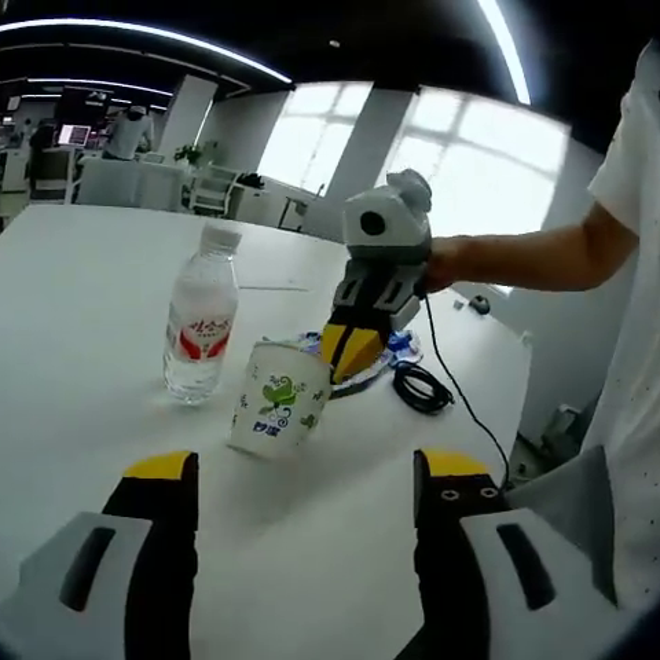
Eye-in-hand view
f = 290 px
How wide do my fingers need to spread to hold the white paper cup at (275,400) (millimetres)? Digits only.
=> 59
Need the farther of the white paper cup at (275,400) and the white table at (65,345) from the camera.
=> white table
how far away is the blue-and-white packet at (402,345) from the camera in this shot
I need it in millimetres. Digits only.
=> 567
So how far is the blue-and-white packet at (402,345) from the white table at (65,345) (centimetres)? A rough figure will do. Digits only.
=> 57
